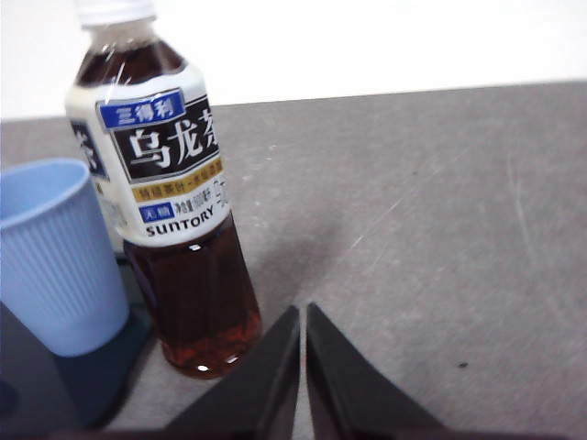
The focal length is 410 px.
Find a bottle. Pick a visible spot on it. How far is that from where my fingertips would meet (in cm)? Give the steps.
Where the fingertips would meet: at (304, 318), depth ≈ 12.3 cm
Bottle: at (138, 107), depth ≈ 16.3 cm
Ahead = object depth - fingertip depth = 16.3 - 12.3 = 4.0 cm
Right of the fingertips ≈ -6.5 cm
Down from the fingertips ≈ -7.3 cm
Total distance = √(ahead² + right² + down²) = √(4.0² + (-6.5)² + (-7.3)²) = 10.6 cm
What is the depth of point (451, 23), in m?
0.609
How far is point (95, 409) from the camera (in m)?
0.235
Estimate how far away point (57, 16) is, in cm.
64.8
